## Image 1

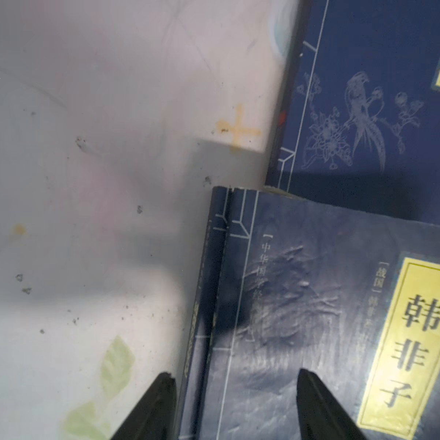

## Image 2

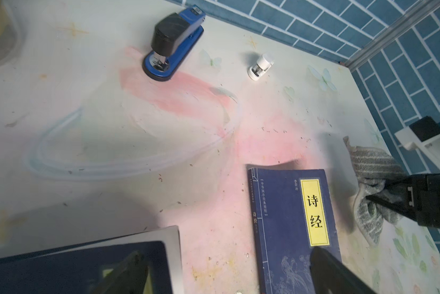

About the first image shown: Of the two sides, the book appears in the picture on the right.
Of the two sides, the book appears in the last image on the right.
